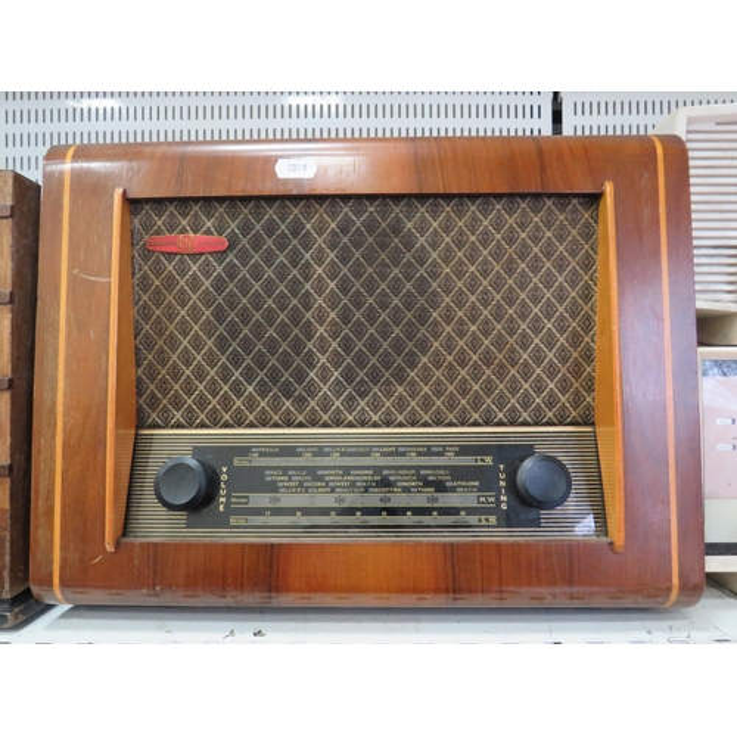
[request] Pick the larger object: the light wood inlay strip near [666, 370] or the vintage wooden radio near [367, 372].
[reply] The vintage wooden radio.
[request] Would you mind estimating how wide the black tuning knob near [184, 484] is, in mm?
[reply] ~45 mm.
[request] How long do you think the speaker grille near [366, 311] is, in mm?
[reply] ~340 mm.
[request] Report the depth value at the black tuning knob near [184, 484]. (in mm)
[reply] ~512 mm.
